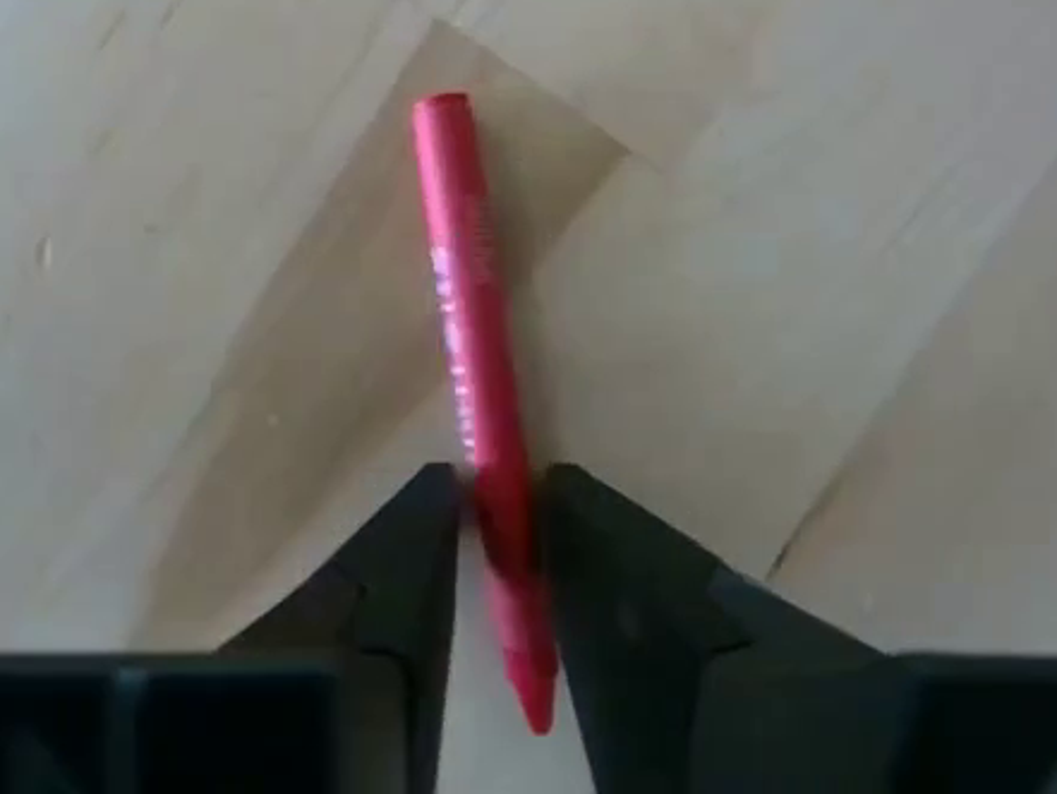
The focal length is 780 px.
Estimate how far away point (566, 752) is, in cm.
11.1
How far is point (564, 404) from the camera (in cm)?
10.5
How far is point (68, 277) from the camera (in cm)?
10.1
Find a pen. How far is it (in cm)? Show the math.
Pixel: (454, 195)
Endpoints: (437, 94), (543, 733)
Span in pixels = √((543 − 437)² + (733 − 94)²) = 648 px
Physical span ≈ 8.4 cm
Distance = focal length × physical span / span in pixels = 780 × 8.4 / 648 = 10.1 cm
